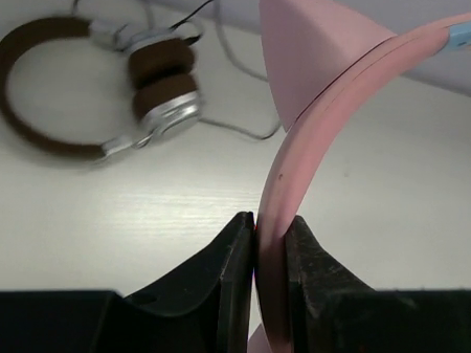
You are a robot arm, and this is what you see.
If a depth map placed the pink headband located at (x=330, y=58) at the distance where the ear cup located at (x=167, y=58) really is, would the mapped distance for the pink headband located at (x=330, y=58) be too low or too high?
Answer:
too high
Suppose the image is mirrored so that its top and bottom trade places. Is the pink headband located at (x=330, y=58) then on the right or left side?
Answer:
right
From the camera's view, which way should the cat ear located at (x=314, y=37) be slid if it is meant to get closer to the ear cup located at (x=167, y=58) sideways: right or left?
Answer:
left
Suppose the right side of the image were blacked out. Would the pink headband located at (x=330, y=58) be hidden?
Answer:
yes
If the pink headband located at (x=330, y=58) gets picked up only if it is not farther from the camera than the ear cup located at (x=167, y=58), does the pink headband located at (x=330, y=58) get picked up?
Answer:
yes
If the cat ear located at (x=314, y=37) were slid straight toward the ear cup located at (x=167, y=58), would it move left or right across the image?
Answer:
left
